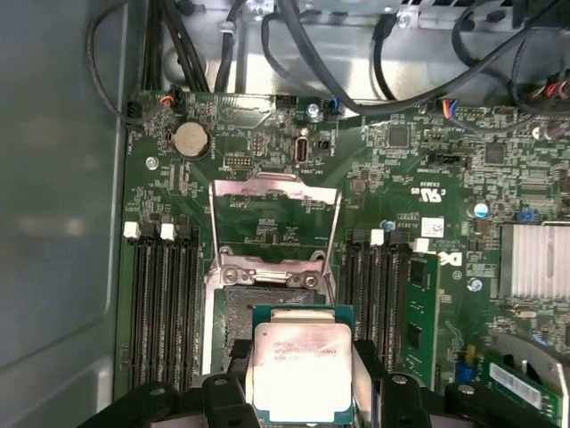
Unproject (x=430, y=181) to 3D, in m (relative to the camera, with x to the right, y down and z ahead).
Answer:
(0.088, -0.022, 0.209)

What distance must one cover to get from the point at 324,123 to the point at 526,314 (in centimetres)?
16.3

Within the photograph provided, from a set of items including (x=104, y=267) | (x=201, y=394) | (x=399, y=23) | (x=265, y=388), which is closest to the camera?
(x=201, y=394)

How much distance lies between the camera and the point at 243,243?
0.21m

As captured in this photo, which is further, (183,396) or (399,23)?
(399,23)

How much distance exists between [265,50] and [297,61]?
0.02m

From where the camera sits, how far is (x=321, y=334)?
6.09 inches

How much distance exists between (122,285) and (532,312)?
9.46 inches

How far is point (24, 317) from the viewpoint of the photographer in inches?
5.41

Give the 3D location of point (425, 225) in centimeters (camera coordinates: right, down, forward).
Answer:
(8.4, 0.4, 20.9)

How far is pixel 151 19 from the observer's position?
0.23 metres

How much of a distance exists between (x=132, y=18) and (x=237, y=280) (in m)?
0.17

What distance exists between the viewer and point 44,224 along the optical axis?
14.7cm

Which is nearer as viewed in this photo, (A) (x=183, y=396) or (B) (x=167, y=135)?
(A) (x=183, y=396)

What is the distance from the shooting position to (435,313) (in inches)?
6.87

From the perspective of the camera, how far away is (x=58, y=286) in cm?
15.8

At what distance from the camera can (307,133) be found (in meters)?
0.20

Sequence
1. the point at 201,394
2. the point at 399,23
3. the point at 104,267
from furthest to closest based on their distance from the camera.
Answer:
the point at 399,23 → the point at 104,267 → the point at 201,394

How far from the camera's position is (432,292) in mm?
177

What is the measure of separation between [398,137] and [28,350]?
8.30 inches

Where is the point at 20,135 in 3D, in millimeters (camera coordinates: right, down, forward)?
(-98, -31, 130)

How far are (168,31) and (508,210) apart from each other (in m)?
0.24

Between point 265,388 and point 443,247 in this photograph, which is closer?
point 265,388
